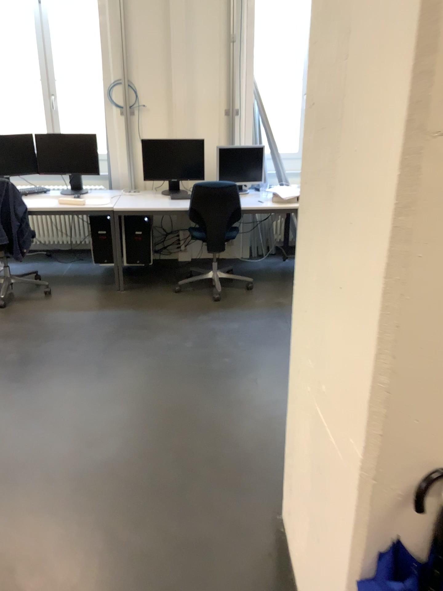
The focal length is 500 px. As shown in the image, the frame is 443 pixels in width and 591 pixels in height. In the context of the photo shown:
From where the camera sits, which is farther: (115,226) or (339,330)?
(115,226)

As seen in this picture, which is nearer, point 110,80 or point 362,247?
point 362,247

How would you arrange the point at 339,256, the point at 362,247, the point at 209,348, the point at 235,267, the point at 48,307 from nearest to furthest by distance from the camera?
the point at 362,247 → the point at 339,256 → the point at 209,348 → the point at 48,307 → the point at 235,267

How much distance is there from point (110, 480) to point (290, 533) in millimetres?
935

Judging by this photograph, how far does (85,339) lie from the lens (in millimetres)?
3383

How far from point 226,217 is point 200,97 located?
1.33 m

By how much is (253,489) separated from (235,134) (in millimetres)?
3486

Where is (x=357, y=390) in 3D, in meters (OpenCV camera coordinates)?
(0.29, 0.21, 1.03)

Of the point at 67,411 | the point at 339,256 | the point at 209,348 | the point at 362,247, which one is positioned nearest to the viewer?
the point at 362,247

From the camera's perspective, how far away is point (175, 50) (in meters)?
4.44

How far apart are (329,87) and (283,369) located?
2.13 m

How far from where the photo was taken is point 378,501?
105cm

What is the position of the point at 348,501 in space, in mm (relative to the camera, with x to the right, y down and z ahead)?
(278, 461, 1078)

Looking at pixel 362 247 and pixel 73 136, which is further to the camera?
pixel 73 136

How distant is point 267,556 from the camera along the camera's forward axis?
178 centimetres

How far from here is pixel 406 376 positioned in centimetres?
93

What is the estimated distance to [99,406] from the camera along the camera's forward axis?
2645 mm

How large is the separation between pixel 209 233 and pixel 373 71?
312cm

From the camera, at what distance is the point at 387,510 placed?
3.46 feet

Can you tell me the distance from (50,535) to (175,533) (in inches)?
18.4

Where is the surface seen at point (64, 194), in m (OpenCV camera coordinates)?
(-1.39, -0.85, 4.43)

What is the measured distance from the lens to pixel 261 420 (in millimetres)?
2549

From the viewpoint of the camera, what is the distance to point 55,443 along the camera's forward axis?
236cm
